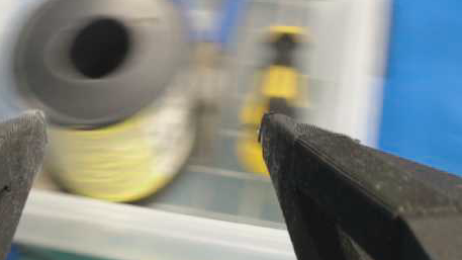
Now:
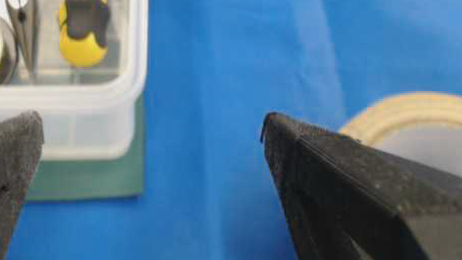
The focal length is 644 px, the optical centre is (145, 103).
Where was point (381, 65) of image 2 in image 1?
out of view
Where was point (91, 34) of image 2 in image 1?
hidden
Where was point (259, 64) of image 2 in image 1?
out of view
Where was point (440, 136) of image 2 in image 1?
out of view
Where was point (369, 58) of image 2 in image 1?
out of view
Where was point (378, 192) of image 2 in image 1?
on the gripper
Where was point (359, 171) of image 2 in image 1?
on the gripper
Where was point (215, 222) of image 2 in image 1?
out of view
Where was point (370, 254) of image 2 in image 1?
on the gripper
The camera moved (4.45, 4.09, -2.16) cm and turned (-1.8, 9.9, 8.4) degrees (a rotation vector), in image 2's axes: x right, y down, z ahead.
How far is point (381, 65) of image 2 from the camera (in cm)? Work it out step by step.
In image 1: out of view, so can't triangulate
Depth by eye ≈ 36.5 cm
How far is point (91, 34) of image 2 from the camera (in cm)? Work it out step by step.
In image 1: hidden, so can't triangulate
Depth by eye ≈ 33.7 cm
